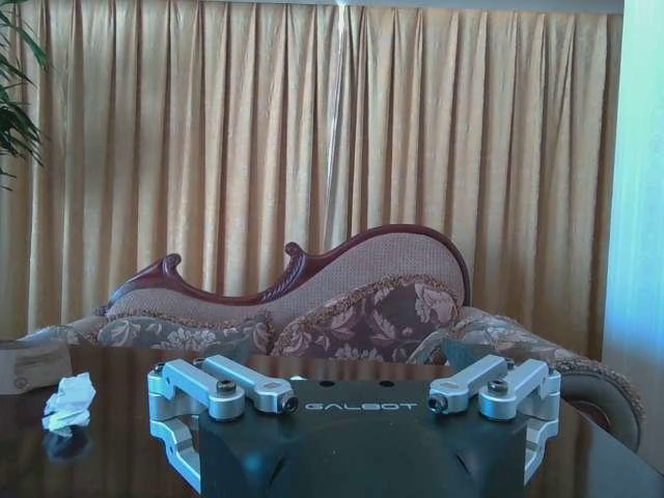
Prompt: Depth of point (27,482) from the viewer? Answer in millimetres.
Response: 327 millimetres.

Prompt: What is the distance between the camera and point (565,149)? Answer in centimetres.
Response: Around 234.6 centimetres.

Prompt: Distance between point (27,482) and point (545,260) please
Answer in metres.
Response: I'd say 2.537 metres.

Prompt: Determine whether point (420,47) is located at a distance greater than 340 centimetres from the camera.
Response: No.

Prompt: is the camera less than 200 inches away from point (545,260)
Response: Yes.

